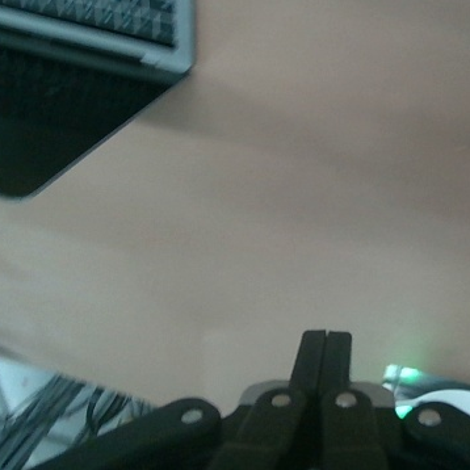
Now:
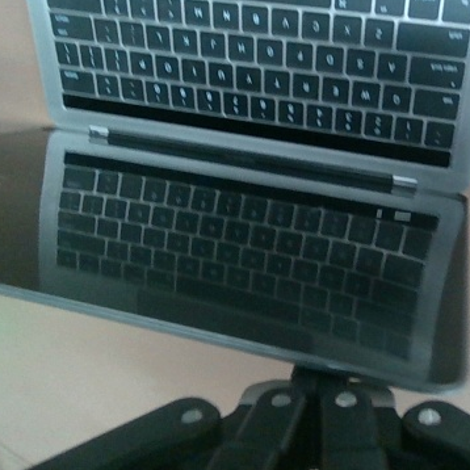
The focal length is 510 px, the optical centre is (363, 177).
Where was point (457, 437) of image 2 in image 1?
on the gripper
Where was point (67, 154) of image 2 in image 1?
out of view
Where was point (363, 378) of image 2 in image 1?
moved
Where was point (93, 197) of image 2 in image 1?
out of view
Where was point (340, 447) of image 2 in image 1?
on the gripper
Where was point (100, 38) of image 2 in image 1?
out of view
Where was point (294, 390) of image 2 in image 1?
on the gripper
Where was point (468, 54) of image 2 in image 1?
out of view
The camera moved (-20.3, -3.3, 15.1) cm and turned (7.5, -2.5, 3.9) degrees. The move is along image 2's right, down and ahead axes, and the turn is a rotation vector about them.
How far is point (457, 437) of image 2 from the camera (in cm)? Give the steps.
Match in image 1: it moves with the camera, so can't triangulate
Depth ≈ 10.2 cm
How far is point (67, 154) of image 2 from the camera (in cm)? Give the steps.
Match in image 1: out of view, so can't triangulate
Depth ≈ 31.4 cm
